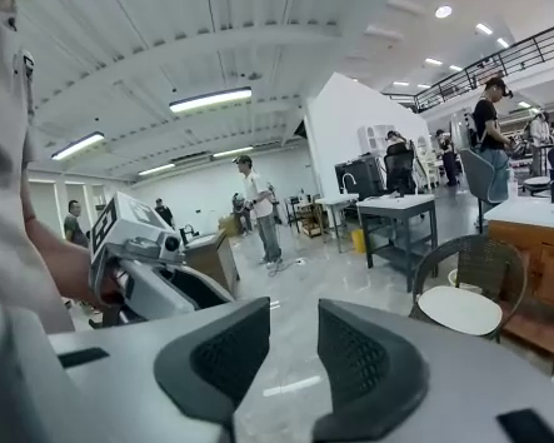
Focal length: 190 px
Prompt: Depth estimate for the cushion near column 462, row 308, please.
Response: 2.0 feet

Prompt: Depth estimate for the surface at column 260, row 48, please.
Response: 5.9 feet

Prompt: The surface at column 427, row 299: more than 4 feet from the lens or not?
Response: no

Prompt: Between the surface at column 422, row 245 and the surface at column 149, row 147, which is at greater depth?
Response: the surface at column 149, row 147

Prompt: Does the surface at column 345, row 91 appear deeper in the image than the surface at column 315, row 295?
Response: yes

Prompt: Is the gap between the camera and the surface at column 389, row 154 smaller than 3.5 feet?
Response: no

